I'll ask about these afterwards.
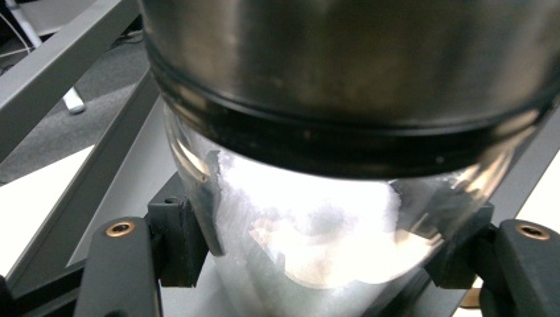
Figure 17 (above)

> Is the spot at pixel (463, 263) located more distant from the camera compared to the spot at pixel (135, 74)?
No
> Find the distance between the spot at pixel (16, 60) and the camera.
Approx. 137.0 centimetres
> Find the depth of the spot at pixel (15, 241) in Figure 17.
Approx. 23.5 centimetres
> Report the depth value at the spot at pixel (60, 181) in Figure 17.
Approx. 27.7 centimetres
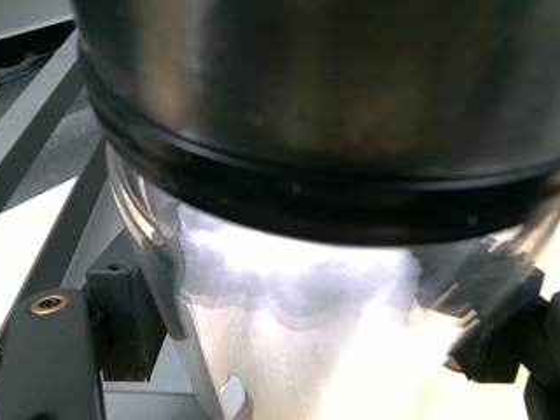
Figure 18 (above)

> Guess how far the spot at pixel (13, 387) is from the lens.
Approx. 4.9 centimetres
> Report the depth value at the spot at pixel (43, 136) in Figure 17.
Approx. 116.3 centimetres
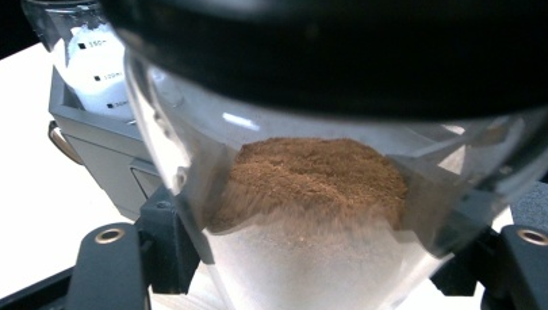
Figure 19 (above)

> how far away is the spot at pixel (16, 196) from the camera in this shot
Approx. 29.8 centimetres
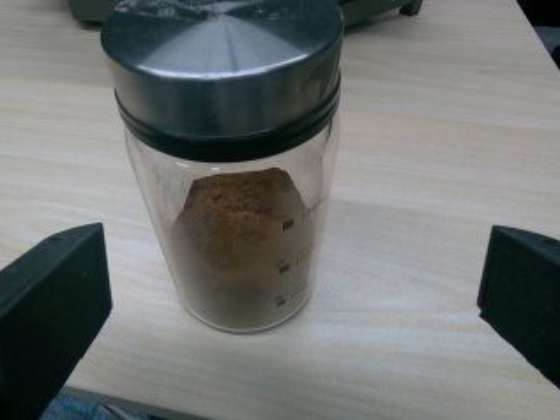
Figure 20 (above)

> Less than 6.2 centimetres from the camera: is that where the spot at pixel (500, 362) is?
No
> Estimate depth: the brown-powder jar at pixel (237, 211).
Approx. 9.0 centimetres
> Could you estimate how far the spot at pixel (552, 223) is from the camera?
Approx. 18.7 centimetres
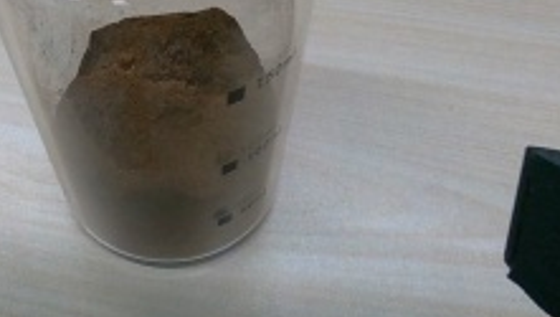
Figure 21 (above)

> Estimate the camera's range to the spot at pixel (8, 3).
Approx. 7.1 centimetres
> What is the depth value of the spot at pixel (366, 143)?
Approx. 16.5 centimetres
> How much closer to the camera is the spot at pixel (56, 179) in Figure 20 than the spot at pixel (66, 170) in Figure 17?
9.2 centimetres
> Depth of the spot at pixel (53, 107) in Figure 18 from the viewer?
Approx. 14.9 centimetres
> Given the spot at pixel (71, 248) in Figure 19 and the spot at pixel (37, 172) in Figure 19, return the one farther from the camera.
The spot at pixel (37, 172) in Figure 19
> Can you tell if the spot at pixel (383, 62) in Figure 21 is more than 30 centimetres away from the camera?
No
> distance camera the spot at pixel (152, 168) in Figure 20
Approx. 8.4 centimetres
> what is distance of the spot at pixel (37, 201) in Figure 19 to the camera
Approx. 29.5 centimetres
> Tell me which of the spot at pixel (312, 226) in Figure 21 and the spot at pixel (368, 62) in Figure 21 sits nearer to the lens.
The spot at pixel (312, 226) in Figure 21
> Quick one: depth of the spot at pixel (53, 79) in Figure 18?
Approx. 15.7 centimetres
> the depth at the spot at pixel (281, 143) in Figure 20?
Approx. 7.9 centimetres
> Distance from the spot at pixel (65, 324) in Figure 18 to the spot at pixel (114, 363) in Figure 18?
Approx. 2.0 centimetres
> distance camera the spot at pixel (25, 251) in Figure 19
Approx. 25.7 centimetres
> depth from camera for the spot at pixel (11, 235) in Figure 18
Approx. 30.5 centimetres
